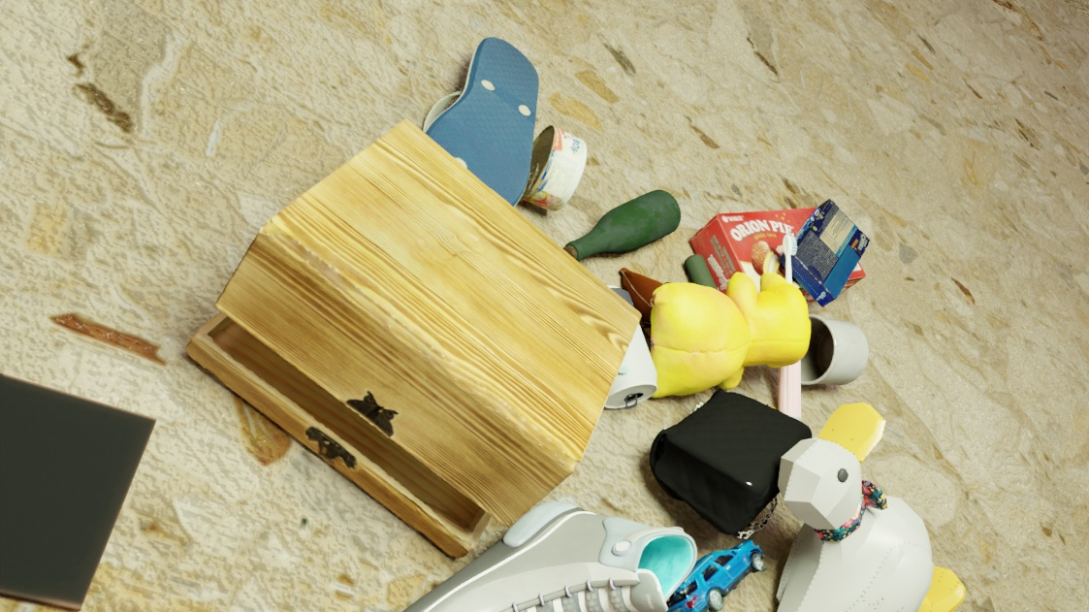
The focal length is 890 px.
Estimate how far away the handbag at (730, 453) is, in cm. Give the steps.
Edges: (775, 409), (699, 515)
Actual span across the line of sight ≈ 13.2 cm
Span in the image = √((775 - 699)² + (515 - 409)²) = 130 px
Distance = focal length · actual span / span in the image = 890 · 13.2 / 130 = 90.4 cm
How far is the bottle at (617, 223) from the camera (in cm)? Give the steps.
Edges: (569, 253), (679, 204)
Actual span across the line of sight ≈ 13.4 cm
Span in the image = √((679 - 569)² + (253 - 204)²) = 120 px
Distance = focal length · actual span / span in the image = 890 · 13.4 / 120 = 99.4 cm
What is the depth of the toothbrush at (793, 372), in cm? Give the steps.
Edges: (789, 233), (789, 415)
Actual span across the line of sight ≈ 21.3 cm
Span in the image = 415 - 233 = 182 px
Distance = focal length · actual span / span in the image = 890 · 21.3 / 182 = 104.2 cm
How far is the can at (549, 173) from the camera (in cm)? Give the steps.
Edges: (562, 129), (544, 210)
Actual span across the line of sight ≈ 8.9 cm
Span in the image = √((562 - 544)² + (210 - 129)²) = 83 px
Distance = focal length · actual span / span in the image = 890 · 8.9 / 83 = 95.4 cm
